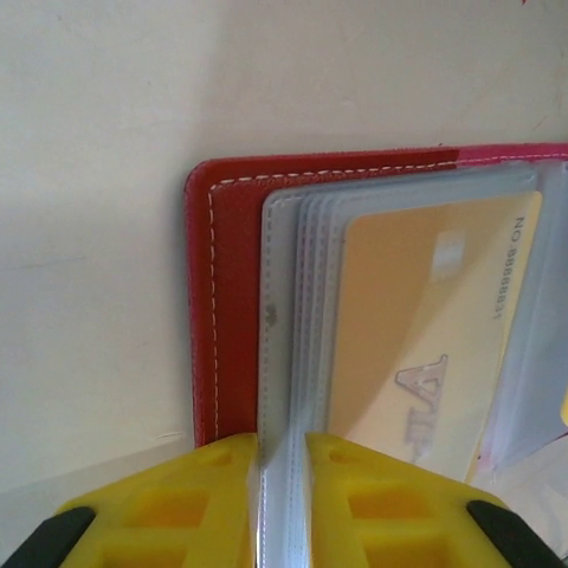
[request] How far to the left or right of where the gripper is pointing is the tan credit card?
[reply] right by 3.0 centimeters
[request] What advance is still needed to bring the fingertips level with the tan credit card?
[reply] 1.6 centimeters
